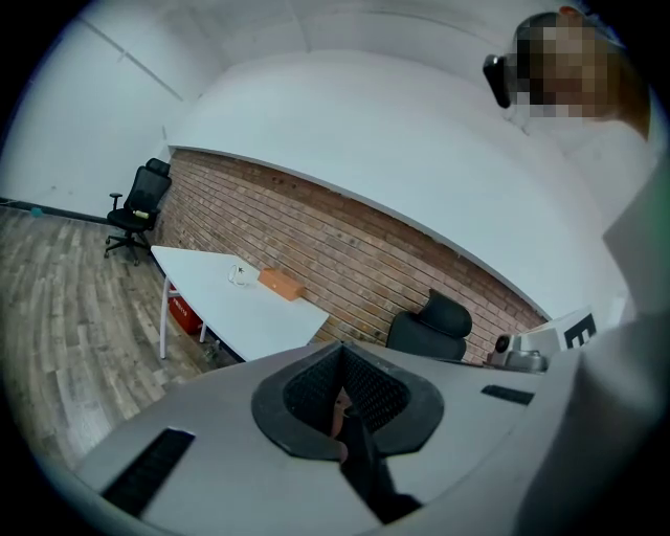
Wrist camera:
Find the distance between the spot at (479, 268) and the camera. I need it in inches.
30
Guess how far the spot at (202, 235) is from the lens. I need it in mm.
1101
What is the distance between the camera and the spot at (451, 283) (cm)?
80
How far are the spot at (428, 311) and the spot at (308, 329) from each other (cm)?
51
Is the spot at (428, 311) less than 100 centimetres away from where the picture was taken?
Yes
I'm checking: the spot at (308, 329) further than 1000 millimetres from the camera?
No
